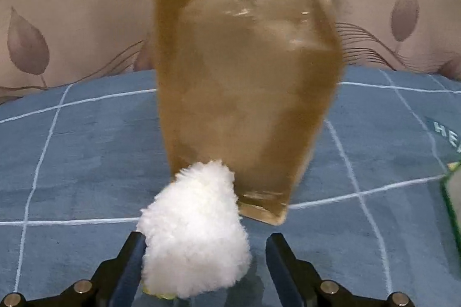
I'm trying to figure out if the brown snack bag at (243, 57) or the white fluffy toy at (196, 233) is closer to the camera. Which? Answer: the brown snack bag
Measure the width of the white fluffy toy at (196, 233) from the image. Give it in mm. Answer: 46 mm
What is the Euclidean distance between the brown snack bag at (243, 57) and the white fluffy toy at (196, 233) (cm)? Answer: 7.4 cm
